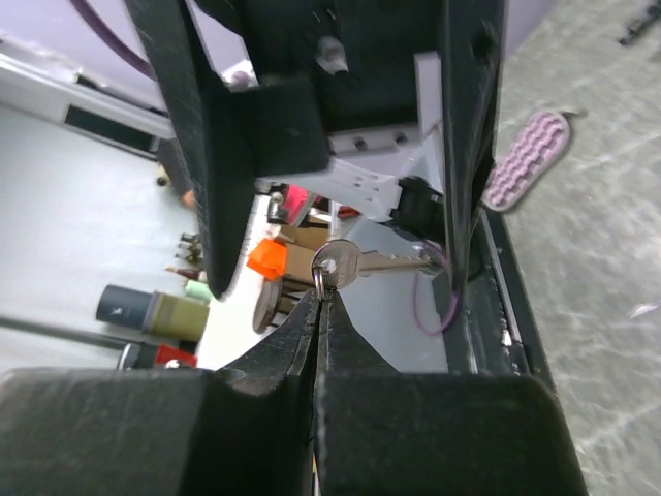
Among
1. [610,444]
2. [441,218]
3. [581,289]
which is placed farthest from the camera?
[441,218]

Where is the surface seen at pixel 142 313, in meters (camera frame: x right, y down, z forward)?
(-1.092, 0.378, 2.250)

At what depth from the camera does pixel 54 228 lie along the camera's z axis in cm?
254.9

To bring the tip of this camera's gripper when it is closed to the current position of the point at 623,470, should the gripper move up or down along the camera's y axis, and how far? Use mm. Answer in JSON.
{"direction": "down", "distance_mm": 182}

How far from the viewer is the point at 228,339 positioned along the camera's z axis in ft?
8.03

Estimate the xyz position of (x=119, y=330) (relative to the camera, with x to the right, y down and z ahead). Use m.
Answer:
(-1.306, 0.504, 2.407)

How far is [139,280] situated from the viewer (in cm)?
261.1

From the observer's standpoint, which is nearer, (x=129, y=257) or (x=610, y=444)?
(x=610, y=444)

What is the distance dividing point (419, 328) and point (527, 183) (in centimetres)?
29.2

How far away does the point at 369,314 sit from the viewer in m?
0.88

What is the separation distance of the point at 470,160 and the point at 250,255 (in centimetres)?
257.1

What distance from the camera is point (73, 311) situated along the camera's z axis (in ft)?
7.75

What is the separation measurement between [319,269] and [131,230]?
2968mm

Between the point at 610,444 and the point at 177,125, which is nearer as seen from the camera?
the point at 177,125

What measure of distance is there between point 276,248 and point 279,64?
8.285 feet

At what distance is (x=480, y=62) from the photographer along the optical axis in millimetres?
132

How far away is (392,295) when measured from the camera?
814mm

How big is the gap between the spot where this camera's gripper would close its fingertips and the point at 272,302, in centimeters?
221.7

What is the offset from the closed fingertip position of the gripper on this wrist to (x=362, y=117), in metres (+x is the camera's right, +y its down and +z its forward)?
(0.016, -0.078, 0.040)

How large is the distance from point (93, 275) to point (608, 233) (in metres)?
2.76

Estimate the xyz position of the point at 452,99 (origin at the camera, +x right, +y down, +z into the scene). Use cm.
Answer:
(3.8, -4.8, 13.4)

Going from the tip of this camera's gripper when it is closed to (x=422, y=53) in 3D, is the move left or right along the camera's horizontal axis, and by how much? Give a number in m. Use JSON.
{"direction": "right", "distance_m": 0.039}

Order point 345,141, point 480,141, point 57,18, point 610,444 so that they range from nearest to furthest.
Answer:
point 480,141, point 345,141, point 610,444, point 57,18

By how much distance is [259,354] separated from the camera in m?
0.09

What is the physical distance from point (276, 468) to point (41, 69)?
101.6cm

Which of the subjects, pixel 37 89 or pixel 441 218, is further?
pixel 37 89

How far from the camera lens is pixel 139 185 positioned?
293.9 cm
